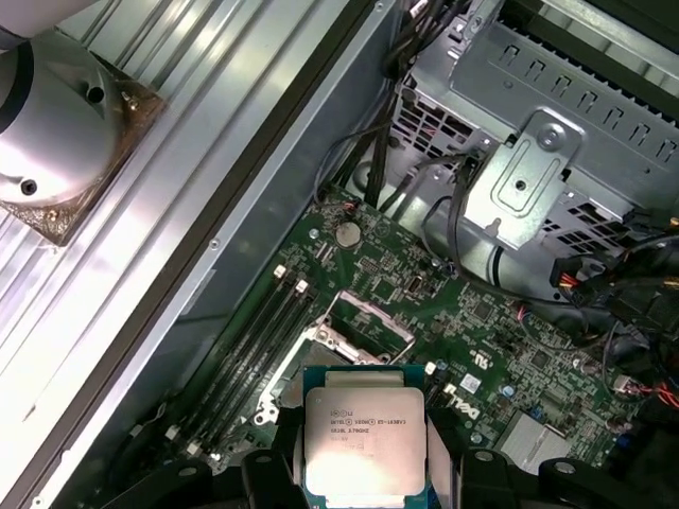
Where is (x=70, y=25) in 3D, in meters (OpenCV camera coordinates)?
(-0.244, -0.213, 0.377)

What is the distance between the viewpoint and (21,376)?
35.1 centimetres

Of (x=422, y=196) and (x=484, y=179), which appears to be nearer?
(x=484, y=179)

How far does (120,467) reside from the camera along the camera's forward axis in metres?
0.293

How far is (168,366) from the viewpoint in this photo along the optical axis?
27.4cm

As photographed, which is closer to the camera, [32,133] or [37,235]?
[32,133]

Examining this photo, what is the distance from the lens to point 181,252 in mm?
190

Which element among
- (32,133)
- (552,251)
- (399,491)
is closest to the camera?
(399,491)

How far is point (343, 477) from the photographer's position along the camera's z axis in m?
0.144

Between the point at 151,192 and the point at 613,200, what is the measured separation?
34.9cm

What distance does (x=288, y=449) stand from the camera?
120 millimetres

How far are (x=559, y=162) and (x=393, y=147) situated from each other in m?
0.141

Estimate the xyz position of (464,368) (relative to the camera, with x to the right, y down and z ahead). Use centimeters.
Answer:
(9.8, 8.5, 32.9)

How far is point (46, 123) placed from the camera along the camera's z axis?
0.973 ft

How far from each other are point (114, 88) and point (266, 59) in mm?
132

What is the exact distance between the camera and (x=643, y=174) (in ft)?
0.838

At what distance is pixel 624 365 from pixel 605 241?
0.351 ft

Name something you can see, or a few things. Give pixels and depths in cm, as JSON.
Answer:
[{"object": "cpu", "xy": [363, 439], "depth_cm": 14.4}]
